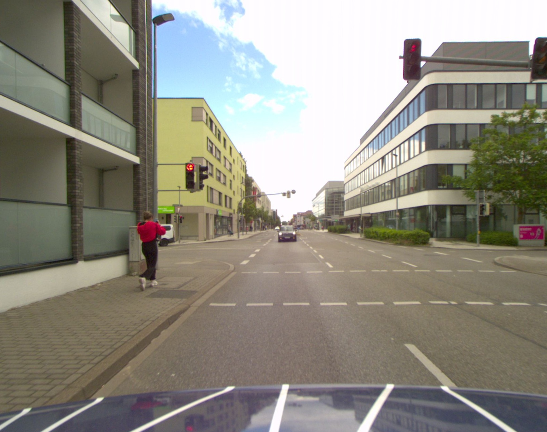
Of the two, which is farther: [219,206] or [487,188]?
[219,206]

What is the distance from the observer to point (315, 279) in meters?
9.66

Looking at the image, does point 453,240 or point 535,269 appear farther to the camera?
point 453,240

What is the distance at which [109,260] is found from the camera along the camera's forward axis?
26.5 ft

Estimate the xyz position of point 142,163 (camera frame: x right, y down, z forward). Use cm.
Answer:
(-408, -162, 995)

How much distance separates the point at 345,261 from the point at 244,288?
7723 millimetres

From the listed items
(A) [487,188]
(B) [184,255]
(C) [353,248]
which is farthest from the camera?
(A) [487,188]

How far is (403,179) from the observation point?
3463 centimetres

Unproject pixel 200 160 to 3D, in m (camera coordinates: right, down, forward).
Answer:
(-8.16, -6.19, 35.78)

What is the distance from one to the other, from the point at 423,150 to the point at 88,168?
28.6m

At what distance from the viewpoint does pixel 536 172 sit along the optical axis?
21.5m

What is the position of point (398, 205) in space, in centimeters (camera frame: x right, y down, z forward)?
(1453, -120, 3513)

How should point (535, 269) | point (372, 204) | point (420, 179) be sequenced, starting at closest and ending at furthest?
1. point (535, 269)
2. point (420, 179)
3. point (372, 204)

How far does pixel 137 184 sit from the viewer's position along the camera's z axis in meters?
9.70

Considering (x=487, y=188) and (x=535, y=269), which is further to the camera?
(x=487, y=188)

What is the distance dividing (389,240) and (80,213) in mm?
25828

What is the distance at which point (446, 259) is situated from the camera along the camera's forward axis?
15.5 meters

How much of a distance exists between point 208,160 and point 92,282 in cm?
3150

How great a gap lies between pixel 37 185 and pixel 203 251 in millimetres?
14709

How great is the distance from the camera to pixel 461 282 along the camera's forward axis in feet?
29.9

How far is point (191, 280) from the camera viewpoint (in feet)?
29.3

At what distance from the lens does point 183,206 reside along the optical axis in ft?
109

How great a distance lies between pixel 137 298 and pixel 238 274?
162 inches
